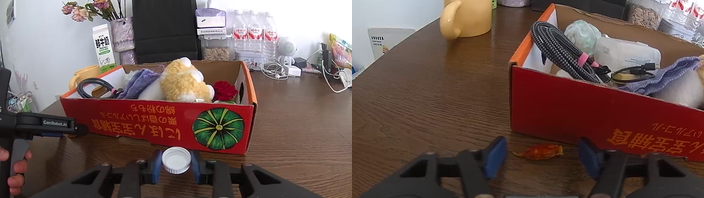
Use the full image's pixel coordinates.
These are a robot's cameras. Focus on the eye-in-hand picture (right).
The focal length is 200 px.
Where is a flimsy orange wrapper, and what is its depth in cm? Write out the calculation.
Position in the image: (540, 151)
Endpoints: (512, 154), (562, 150)
Span in pixels = sqrt((562 - 512)^2 + (154 - 150)^2) = 50 px
Physical span ≈ 4.2 cm
Depth = focal length * physical span / span in pixels = 200 * 4.2 / 50 = 16.8 cm
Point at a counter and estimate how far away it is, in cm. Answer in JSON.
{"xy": [424, 88], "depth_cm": 21.6}
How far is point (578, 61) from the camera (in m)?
0.233
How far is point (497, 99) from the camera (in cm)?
21.8
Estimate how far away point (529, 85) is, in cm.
14.2
